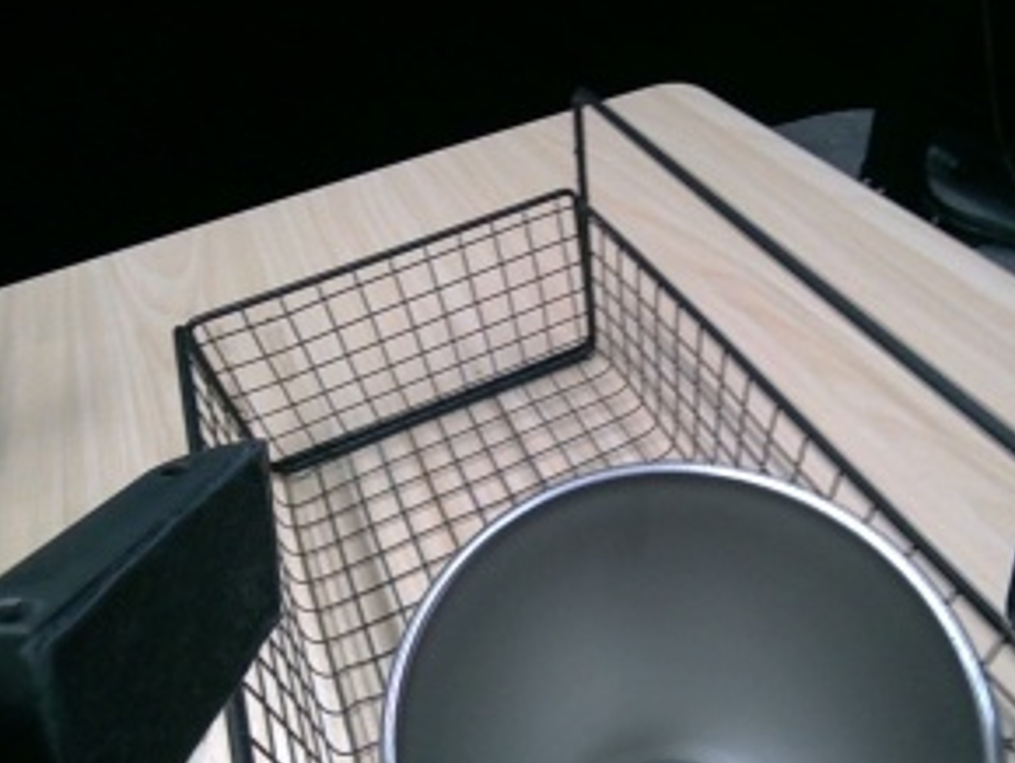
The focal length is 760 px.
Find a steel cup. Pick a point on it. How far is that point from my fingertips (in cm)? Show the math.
Where the fingertips would meet: at (625, 468), depth ≈ 11.2 cm
Steel cup: at (684, 691), depth ≈ 18.5 cm
Forward = object depth - fingertip depth = 18.5 - 11.2 = 7.3 cm
Right of the fingertips ≈ 2.0 cm
Down from the fingertips ≈ 6.0 cm
Distance = sqrt(forward^2 + right^2 + down^2) = sqrt(7.3^2 + 2.0^2 + 6.0^2) = 9.7 cm
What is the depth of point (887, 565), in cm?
12.0
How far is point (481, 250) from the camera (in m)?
0.40
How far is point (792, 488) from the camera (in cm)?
13.1
